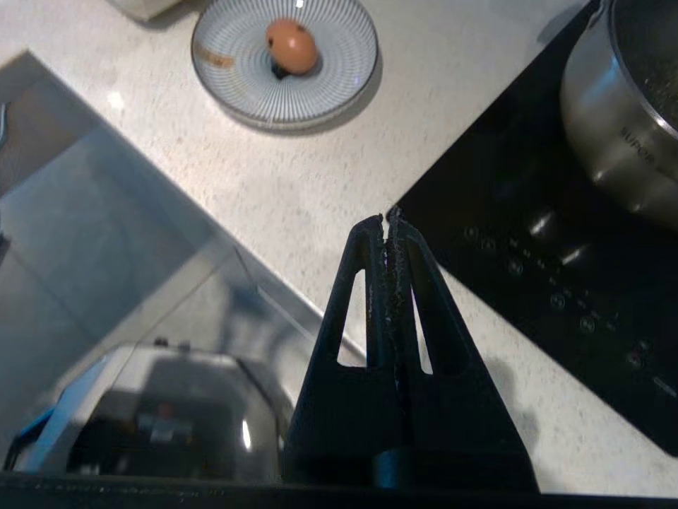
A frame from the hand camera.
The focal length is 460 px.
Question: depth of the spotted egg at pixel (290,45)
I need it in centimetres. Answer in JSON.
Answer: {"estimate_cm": 42}

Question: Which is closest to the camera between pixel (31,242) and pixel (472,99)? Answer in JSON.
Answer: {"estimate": "pixel (472,99)"}

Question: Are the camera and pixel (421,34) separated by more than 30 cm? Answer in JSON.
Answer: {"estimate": true}

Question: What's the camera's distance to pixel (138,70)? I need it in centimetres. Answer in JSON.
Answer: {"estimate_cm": 46}

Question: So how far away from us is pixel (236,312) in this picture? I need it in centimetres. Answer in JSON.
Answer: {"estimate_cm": 123}

